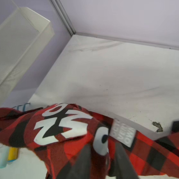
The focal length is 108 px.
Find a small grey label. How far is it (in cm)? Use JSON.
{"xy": [123, 134], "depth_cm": 28.9}
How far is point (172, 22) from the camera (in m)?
0.36
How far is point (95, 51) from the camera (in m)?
0.51
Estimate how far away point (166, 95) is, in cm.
34.2
